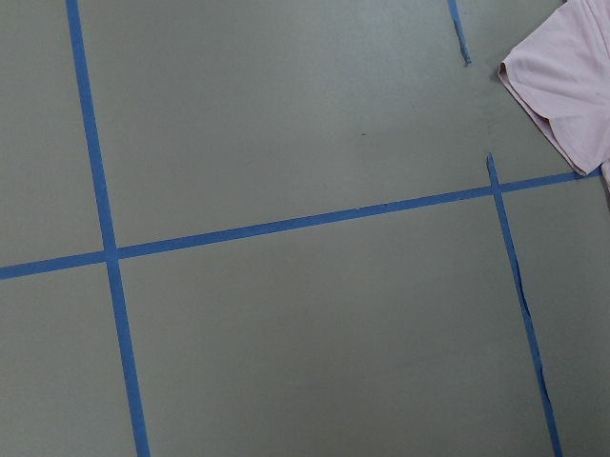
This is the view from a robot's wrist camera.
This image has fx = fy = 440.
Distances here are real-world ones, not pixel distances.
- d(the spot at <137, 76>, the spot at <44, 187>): 5.1 in
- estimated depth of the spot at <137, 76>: 16.2 in
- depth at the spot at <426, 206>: 18.4 in
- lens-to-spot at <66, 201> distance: 15.1 in
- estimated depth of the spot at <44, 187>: 14.9 in
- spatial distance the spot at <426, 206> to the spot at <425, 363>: 6.3 in
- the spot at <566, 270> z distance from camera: 19.8 in
